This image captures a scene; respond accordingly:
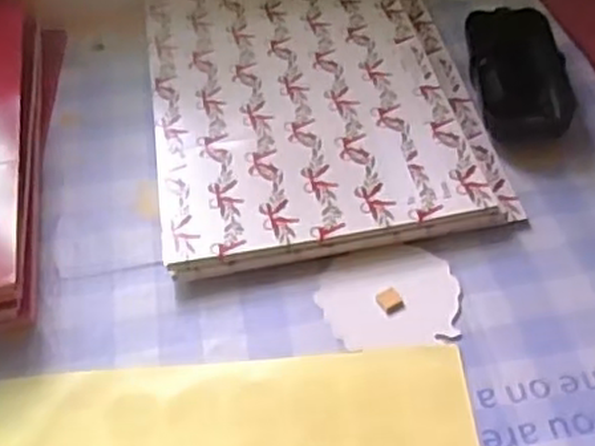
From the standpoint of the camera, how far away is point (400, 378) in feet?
1.196

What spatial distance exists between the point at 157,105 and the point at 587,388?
0.295 metres

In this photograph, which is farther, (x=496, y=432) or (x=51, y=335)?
(x=51, y=335)

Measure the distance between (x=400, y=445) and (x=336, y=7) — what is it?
1.054ft

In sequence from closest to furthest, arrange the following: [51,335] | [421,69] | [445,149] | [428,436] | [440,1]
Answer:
[428,436]
[51,335]
[445,149]
[421,69]
[440,1]

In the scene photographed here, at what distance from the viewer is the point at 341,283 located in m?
0.406

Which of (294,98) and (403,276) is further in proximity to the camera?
(294,98)

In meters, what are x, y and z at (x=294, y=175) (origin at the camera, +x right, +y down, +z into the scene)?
(-0.002, -0.026, 0.440)

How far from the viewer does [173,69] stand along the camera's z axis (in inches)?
20.32

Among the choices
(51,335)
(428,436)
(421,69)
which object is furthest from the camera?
(421,69)

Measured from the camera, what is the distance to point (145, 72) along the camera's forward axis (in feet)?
1.724

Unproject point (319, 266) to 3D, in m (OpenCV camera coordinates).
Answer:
(0.011, 0.022, 0.414)

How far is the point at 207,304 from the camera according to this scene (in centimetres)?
40.3

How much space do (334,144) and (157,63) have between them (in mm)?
144

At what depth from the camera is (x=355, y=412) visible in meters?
0.354

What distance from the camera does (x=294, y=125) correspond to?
0.469 meters

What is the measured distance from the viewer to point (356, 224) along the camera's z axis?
414 mm

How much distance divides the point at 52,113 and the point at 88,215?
102mm

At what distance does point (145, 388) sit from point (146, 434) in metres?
0.024

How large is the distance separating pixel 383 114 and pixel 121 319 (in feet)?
0.628

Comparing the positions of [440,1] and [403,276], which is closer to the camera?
[403,276]

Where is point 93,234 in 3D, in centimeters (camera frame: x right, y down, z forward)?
(-11.4, 0.6, 44.2)

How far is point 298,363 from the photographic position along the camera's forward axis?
372 millimetres
